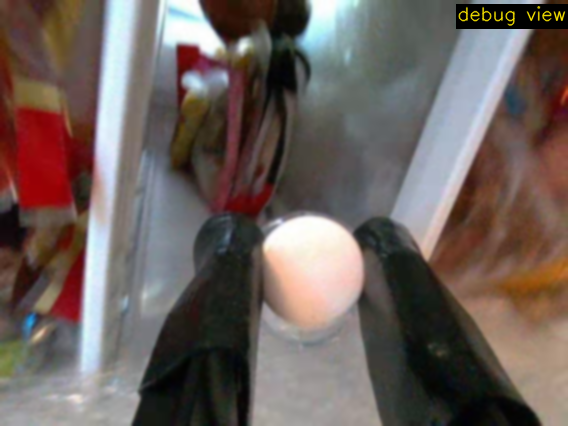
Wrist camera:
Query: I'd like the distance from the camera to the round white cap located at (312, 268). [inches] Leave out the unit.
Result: 3.5
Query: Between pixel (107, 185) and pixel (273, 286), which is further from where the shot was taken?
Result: pixel (107, 185)
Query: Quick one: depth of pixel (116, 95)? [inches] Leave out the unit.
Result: 4.0
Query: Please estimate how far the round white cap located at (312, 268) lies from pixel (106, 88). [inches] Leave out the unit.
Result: 3.0
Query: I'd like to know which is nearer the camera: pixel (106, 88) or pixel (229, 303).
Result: pixel (229, 303)
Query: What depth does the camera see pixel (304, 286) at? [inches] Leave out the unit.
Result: 3.5
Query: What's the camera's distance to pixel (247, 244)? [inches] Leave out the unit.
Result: 3.2
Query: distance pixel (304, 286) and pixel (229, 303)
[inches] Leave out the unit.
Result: 1.1
